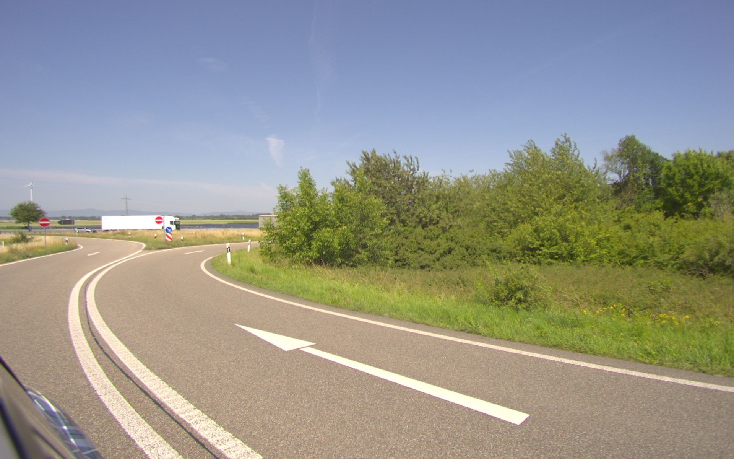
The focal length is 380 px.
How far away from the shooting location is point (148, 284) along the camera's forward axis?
12125 millimetres

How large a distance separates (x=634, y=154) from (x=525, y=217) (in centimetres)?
4583

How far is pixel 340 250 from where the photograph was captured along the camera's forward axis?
17.2 meters

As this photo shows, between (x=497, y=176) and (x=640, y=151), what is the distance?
4405cm

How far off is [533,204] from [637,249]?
25.5 feet

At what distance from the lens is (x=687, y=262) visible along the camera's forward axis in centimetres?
1802

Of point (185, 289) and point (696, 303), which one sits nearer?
point (696, 303)

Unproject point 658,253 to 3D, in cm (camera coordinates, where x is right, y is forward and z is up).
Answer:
(1411, 1808, -116)

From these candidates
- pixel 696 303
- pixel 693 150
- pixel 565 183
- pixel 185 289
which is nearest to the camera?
pixel 696 303

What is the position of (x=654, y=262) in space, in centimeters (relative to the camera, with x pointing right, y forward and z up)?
(1397, 1816, -158)

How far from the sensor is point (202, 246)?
40.3 m

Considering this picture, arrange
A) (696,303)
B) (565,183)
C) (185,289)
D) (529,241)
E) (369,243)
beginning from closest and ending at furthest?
(696,303) → (185,289) → (369,243) → (529,241) → (565,183)

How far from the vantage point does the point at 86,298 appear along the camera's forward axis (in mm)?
9109

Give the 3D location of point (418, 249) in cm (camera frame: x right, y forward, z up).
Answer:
(347, 2306, -123)

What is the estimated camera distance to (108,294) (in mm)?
9757

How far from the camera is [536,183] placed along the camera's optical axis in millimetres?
26478

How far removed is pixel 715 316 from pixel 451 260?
16017 millimetres

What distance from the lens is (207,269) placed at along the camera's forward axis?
18129 millimetres

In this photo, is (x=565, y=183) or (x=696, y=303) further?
(x=565, y=183)

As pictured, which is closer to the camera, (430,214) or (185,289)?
(185,289)

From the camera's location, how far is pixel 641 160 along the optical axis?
5913cm

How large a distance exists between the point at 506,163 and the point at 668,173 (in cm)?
3169

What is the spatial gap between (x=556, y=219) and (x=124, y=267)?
73.5ft
